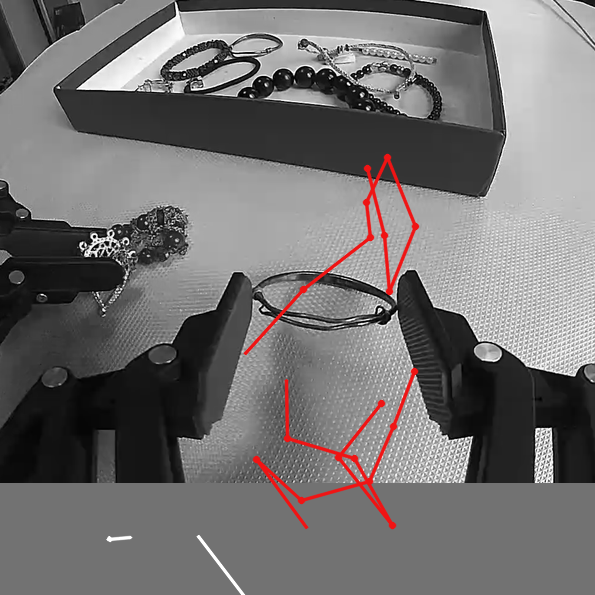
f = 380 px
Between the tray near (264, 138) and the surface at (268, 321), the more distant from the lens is the tray near (264, 138).
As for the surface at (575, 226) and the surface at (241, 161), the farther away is the surface at (241, 161).
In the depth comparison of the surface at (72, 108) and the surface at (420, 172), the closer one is the surface at (420, 172).
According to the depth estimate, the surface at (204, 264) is 16.7 centimeters from the camera.
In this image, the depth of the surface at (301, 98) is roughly 23.2 centimeters.
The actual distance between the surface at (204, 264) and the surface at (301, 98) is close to 13.0 centimeters.
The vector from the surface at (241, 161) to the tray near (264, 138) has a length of 2.4 centimeters.
